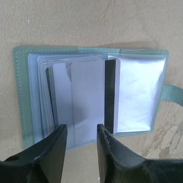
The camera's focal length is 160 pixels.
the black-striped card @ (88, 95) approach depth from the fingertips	2.8 cm
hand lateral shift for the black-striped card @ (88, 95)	0.7 cm right
